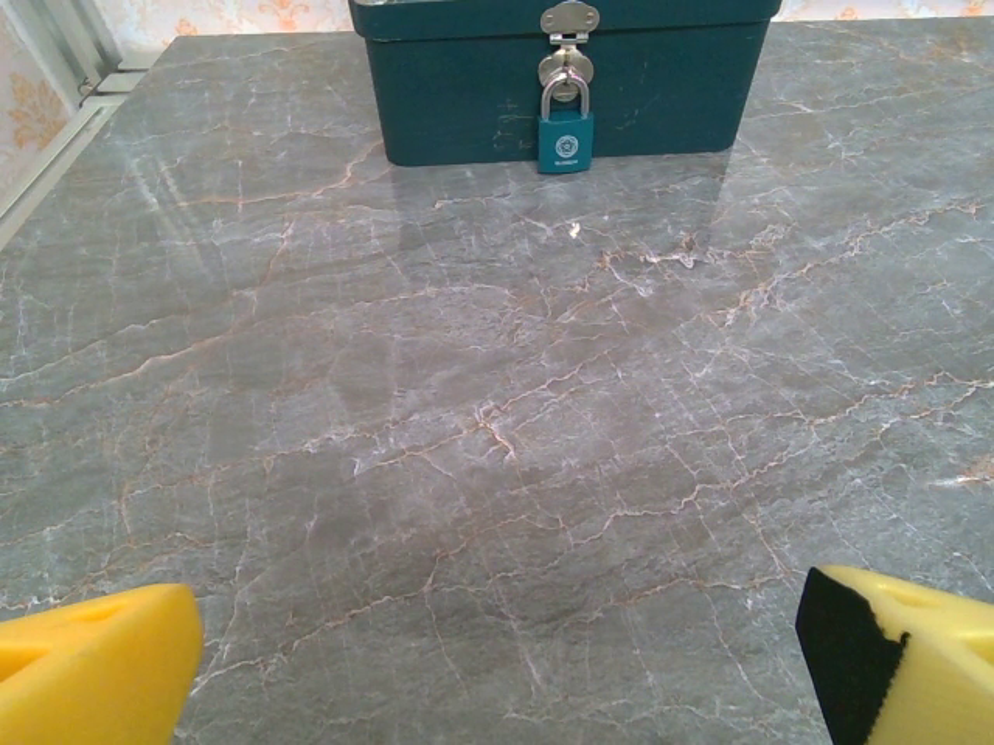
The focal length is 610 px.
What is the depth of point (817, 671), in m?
0.090
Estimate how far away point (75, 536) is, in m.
0.184
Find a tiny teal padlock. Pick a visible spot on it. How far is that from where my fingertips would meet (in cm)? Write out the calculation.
Where the fingertips would meet: at (497, 600), depth ≈ 9.4 cm
Tiny teal padlock: at (564, 131), depth ≈ 26.8 cm
Ahead = object depth − fingertip depth = 26.8 − 9.4 = 17.4 cm
Right of the fingertips ≈ 3.2 cm
Down from the fingertips ≈ -14.2 cm
Distance = √(ahead² + right² + down²) = √(17.4² + 3.2² + (-14.2)²) = 22.7 cm
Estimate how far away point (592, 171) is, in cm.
28.4
